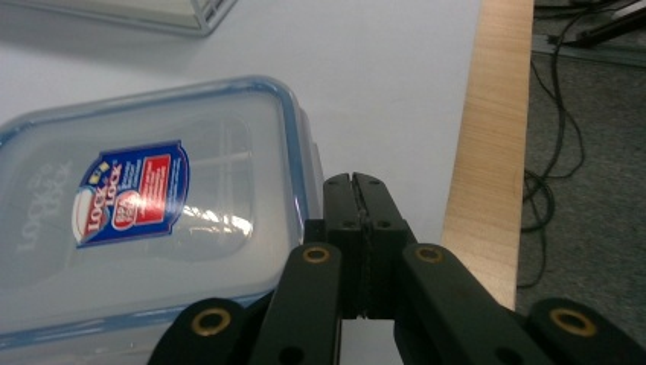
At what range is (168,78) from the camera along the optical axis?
21.3cm

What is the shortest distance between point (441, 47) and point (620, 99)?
3.791 ft

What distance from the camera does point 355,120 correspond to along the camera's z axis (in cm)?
18.7

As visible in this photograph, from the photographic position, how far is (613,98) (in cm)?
100.4

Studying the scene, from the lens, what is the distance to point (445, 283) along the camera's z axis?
62 millimetres

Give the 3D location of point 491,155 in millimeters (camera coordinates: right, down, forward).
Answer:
(93, -15, 182)

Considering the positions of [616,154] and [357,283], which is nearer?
[357,283]

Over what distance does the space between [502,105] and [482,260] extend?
0.100 metres

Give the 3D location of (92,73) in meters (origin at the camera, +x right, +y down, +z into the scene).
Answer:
(-0.155, -0.073, 0.221)

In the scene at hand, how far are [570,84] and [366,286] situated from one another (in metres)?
1.277

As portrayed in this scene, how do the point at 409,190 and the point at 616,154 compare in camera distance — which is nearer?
the point at 409,190

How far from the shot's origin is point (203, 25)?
8.78 inches

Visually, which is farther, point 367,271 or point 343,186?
point 343,186

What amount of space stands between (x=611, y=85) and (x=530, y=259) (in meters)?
0.664

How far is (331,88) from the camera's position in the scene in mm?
199

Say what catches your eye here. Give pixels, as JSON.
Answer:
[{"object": "blue-rimmed lid", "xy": [143, 212]}]

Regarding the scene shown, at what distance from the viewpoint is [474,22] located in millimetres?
222

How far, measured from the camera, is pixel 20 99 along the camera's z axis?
0.214 m
